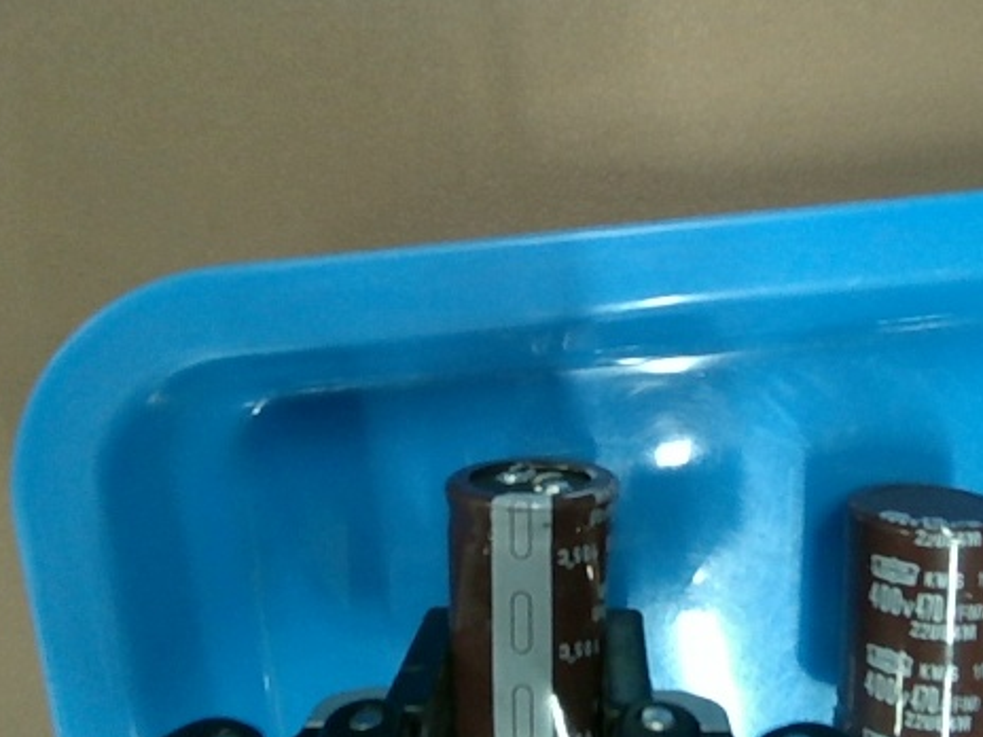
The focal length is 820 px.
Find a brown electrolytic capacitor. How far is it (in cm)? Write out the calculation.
Location: (526, 517)
Opposite edges: (454, 652), (602, 652)
Apparent size = 602 − 454 = 148 px
Physical size ≈ 2.5 cm
Depth = focal length × physical size ÷ apparent size = 820 × 2.5 ÷ 148 = 13.9 cm
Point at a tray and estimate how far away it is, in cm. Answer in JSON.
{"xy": [240, 447], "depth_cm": 15.2}
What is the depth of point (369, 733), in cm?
11.5
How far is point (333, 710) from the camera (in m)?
0.13
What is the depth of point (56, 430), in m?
0.12
